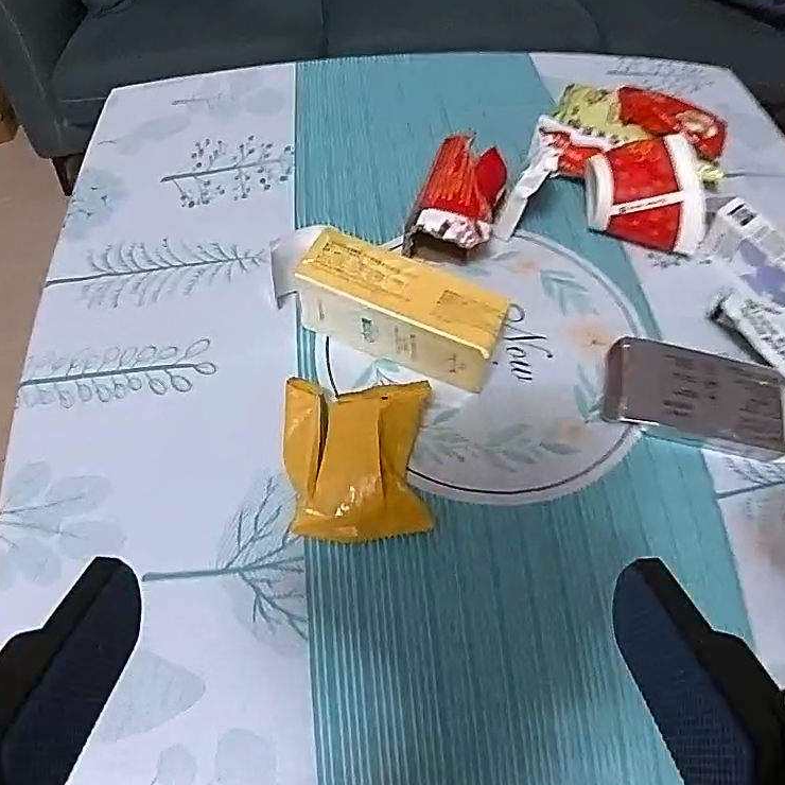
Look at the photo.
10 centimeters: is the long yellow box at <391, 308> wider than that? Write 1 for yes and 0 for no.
0
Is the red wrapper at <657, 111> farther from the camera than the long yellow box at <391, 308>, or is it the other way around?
The red wrapper.
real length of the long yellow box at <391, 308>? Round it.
About 11 centimeters.
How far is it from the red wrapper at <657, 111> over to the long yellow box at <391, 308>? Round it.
About 32 centimeters.
